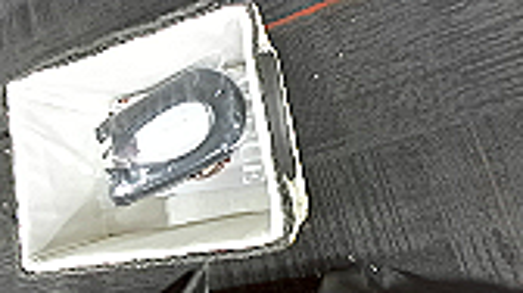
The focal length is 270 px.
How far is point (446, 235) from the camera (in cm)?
37.7
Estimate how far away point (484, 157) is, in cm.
37.2
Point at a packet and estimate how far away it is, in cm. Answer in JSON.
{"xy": [175, 129], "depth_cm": 42.9}
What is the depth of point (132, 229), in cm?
48.4
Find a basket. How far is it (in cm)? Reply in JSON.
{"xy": [66, 132], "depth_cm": 44.7}
